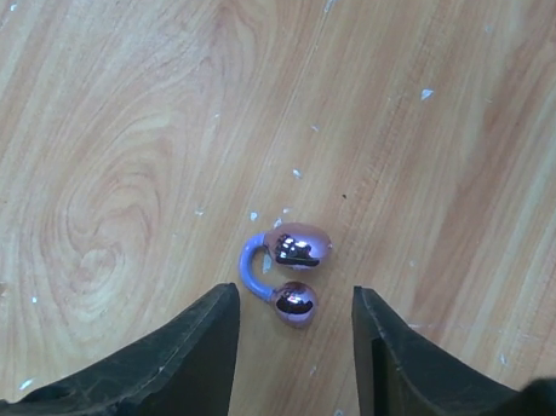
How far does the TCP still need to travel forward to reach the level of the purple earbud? 14 mm
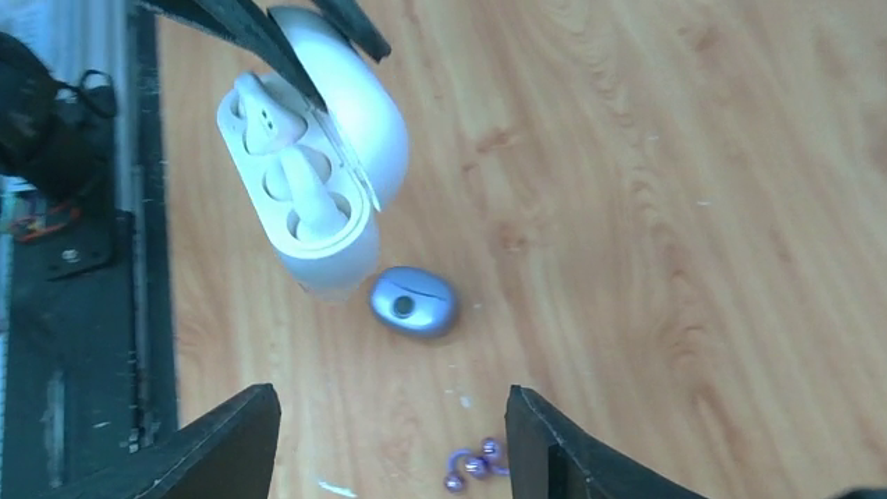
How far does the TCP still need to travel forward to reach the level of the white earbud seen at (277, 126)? 45 mm
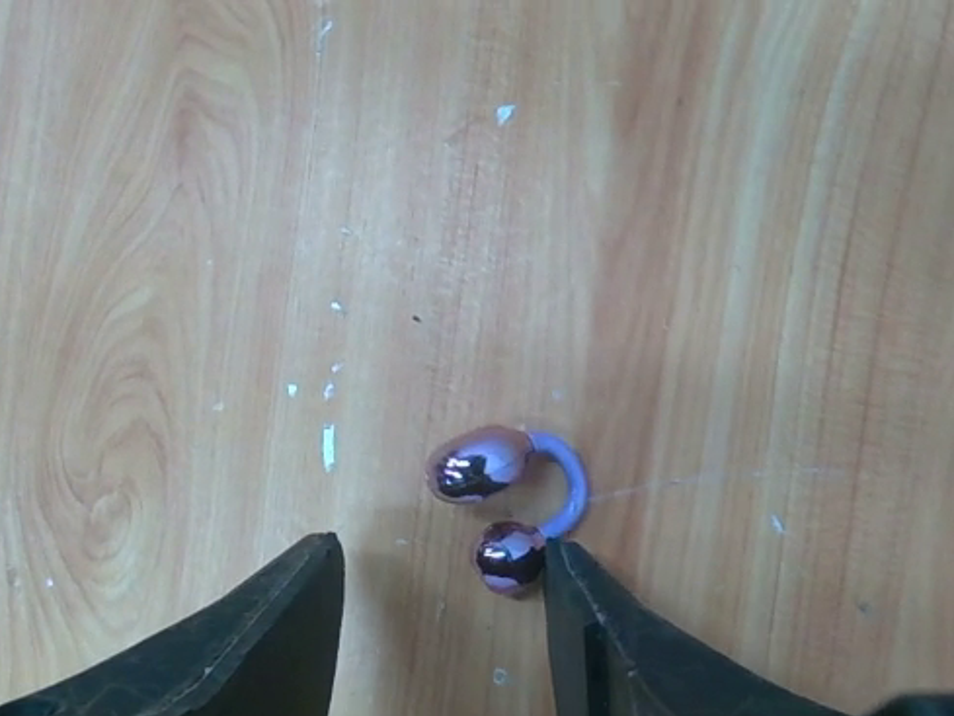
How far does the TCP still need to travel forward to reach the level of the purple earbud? 12 mm
